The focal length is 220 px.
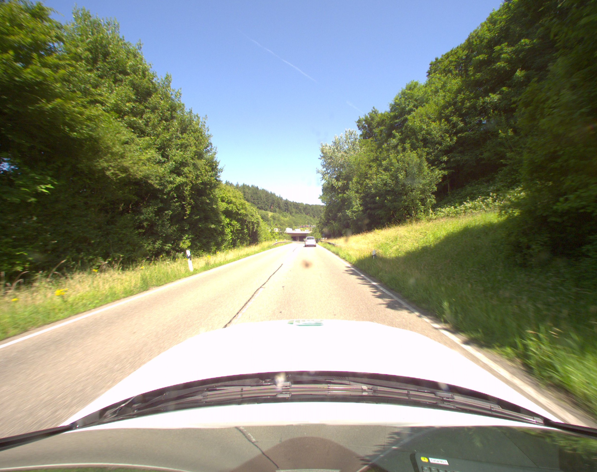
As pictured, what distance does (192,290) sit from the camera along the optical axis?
6470 millimetres

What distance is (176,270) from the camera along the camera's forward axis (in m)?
8.62

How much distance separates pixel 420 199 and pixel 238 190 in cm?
2110

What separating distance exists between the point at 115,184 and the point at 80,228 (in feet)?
6.95

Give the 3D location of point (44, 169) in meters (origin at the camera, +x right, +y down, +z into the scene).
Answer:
(-7.21, -1.79, 6.24)

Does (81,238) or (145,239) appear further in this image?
(145,239)

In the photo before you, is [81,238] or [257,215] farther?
[257,215]

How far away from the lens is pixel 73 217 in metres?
7.18

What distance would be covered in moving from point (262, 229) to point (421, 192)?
24.3 metres

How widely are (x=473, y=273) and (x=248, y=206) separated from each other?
21540 millimetres

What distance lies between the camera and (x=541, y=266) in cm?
572

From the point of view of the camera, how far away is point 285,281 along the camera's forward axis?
25.2 feet

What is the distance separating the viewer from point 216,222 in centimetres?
1778

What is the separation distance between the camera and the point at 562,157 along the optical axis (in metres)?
5.23

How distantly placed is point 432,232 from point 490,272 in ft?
25.5

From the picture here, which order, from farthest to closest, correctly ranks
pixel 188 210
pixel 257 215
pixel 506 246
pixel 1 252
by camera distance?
pixel 257 215 > pixel 188 210 > pixel 506 246 > pixel 1 252

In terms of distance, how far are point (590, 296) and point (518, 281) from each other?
1660 mm

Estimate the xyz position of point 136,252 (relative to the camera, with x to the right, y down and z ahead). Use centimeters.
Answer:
(-730, 76, 983)

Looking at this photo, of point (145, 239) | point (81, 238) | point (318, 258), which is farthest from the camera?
point (318, 258)

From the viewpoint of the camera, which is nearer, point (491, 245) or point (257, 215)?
point (491, 245)

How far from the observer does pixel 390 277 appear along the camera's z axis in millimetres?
6938

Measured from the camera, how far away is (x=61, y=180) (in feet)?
22.1

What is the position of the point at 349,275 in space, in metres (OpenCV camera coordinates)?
(1.82, 1.56, 8.58)
